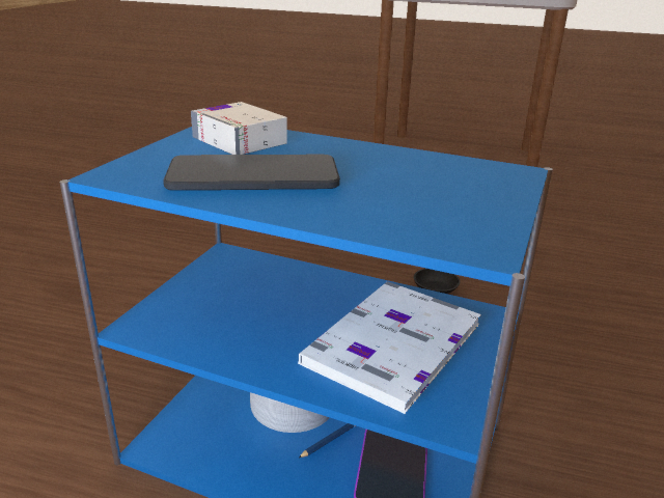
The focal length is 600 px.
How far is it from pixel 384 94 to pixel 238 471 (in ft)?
3.37

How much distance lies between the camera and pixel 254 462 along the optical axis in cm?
70.1

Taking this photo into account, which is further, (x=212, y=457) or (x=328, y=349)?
(x=212, y=457)

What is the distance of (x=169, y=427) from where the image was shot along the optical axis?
74.6 centimetres

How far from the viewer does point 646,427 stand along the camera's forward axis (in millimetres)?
781

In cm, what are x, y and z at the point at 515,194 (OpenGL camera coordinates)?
(16.7, 5.0, -54.7)

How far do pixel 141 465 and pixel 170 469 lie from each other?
3.5 centimetres

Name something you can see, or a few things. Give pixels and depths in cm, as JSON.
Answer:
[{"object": "box", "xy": [239, 128], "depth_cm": 60.8}, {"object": "bowl", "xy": [436, 280], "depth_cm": 109.4}, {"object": "pencil", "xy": [327, 440], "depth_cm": 72.5}, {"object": "book", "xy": [391, 344], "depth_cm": 60.3}]

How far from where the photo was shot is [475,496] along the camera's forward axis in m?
0.51

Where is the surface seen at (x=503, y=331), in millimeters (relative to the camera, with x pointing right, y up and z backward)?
(124, -59, -432)

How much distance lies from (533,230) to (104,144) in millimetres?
1440

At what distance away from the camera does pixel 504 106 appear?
228.6 centimetres

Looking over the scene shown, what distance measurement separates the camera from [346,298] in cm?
70.3

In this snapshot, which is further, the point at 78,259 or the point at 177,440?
the point at 177,440

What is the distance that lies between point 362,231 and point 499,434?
43.1 cm

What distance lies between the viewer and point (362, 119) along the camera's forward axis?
6.763 feet

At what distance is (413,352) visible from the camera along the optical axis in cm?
59.4

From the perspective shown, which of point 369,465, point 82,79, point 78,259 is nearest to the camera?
point 78,259
